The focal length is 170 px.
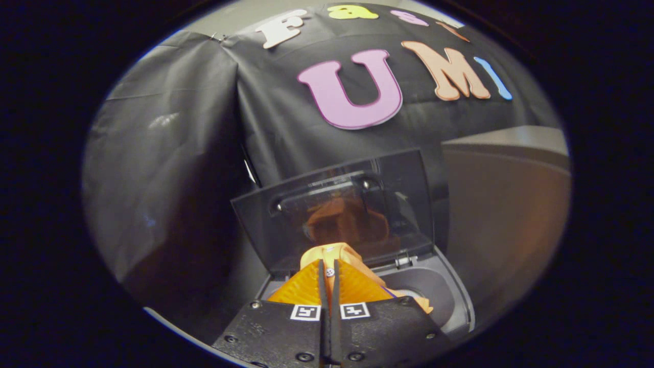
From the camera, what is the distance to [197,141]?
0.898 feet

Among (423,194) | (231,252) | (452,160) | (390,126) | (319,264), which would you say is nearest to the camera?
(319,264)

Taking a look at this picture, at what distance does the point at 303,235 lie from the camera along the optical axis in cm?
28.0

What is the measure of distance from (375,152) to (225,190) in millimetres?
433

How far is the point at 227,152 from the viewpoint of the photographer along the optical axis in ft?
1.224

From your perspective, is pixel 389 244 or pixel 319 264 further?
pixel 389 244

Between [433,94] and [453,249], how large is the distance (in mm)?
497

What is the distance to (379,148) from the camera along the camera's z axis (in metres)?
0.468

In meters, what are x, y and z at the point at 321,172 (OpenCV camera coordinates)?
(-0.016, -0.031, 0.250)

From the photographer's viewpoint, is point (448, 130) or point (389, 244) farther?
point (448, 130)

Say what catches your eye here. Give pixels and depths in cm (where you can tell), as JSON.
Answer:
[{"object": "black cloth wall", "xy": [168, 168]}, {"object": "washing machine", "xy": [449, 302]}, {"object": "lid", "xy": [336, 205], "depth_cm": 26.2}, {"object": "plain brownish panel", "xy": [506, 205]}]

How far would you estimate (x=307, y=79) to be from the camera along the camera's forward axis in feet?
1.362

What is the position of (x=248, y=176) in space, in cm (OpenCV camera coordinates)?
(-25.3, -5.1, 46.1)

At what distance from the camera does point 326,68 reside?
15.39 inches

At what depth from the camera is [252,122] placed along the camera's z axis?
1.447 feet

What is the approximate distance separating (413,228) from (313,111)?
1.488 ft

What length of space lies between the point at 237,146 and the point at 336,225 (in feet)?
1.265

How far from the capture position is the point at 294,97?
449mm
